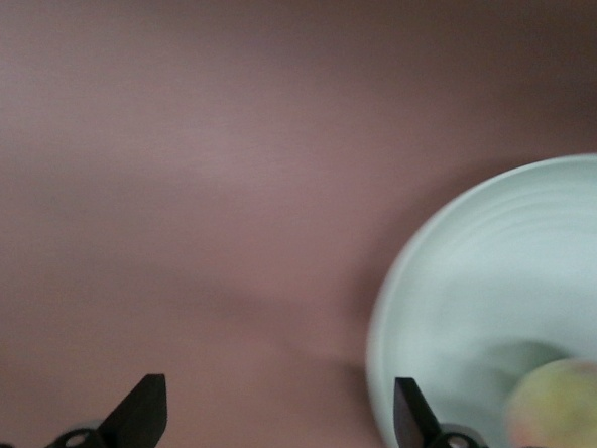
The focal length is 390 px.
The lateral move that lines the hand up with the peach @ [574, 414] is fifteen centimetres right.
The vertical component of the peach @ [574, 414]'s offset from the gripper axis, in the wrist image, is three centimetres down.
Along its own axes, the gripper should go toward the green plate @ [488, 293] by twelve centimetres right and two centimetres up.
